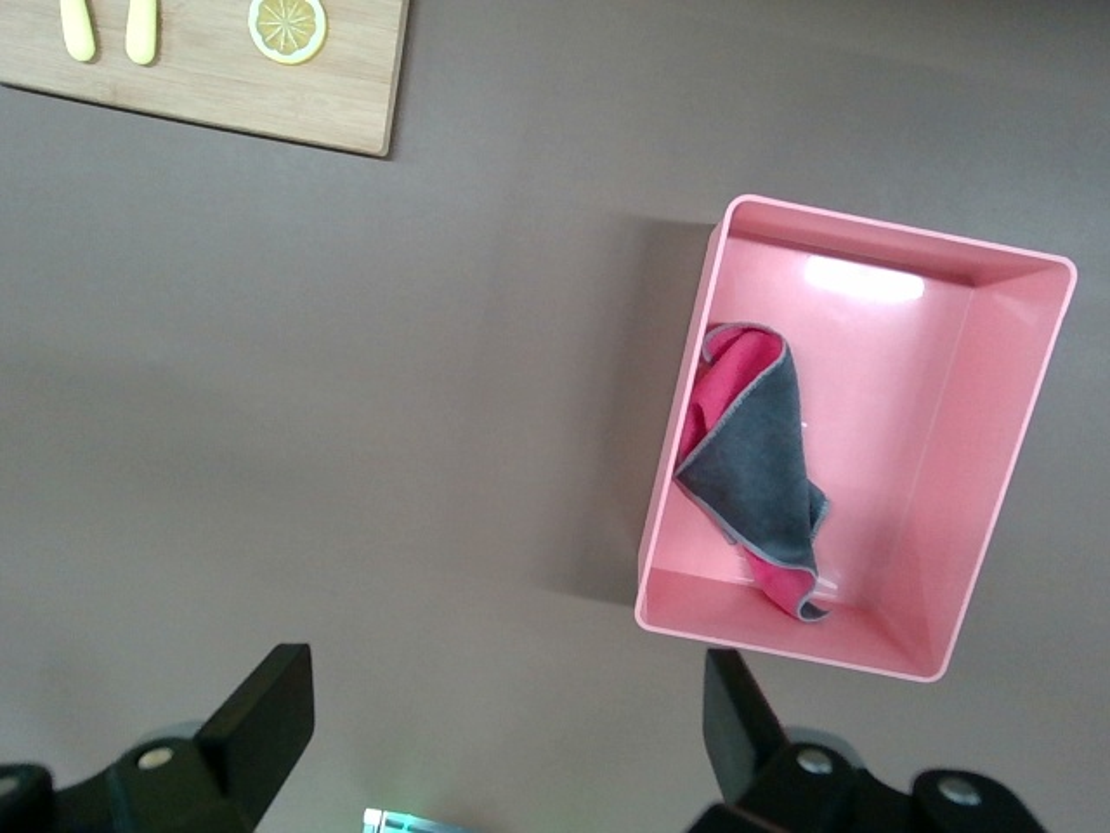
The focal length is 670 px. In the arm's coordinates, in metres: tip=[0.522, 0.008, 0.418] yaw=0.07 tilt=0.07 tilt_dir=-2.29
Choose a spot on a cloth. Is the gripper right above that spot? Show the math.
Cloth: pixel (741, 460)
Spot straight below the gripper: (565, 409)
Error right in the picture ≈ 0.147 m
Error up in the picture ≈ -0.039 m
Picture right, in the arm's axes = (cos(yaw), sin(yaw)) = (cos(0.07), sin(0.07)) = (0.998, 0.070)
Picture up, in the arm's axes = (-sin(yaw), cos(yaw)) = (-0.070, 0.998)
Move = error right × picture right + error up × picture up = 0.147 × (0.998, 0.070) + (-0.039) × (-0.070, 0.998) = (0.149, -0.029) m
Goal = tip + move = (0.522, 0.008) + (0.149, -0.029) = (0.671, -0.021) m
Length of the move = √(0.149² + (-0.029)²) = 0.152 m
Lined up (within 0.02 m)? 0.152 ≥ 0.02, so no
